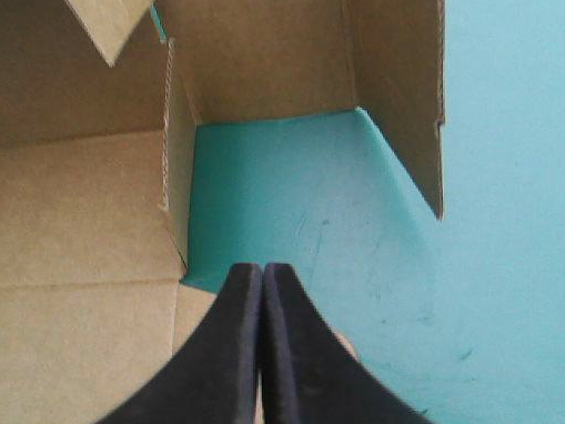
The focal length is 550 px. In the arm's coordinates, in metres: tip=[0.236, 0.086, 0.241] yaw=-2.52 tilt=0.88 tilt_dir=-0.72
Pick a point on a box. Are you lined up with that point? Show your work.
Box: at (48, 162)
Going straight down, the gripper lands at: (341, 382)
Gap right in the image ≈ -0.175 m
Gap up in the image ≈ 0.129 m
Image right, in the arm's axes = (cos(yaw), sin(yaw)) = (cos(-2.52), sin(-2.52)) = (-0.813, -0.582)
Image up, in the arm's axes = (-sin(yaw), cos(yaw)) = (0.582, -0.813)
Move = gap right × image right + gap up × image up = -0.175 × (-0.813, -0.582) + 0.129 × (0.582, -0.813) = (0.217, -0.003) m
Target = tip + move = (0.236, 0.086) + (0.217, -0.003) = (0.453, 0.083) m
Distance to move = √(0.217² + (-0.003)²) = 0.217 m
Lined up (within 0.02 m)? 0.217 ≥ 0.02, so no
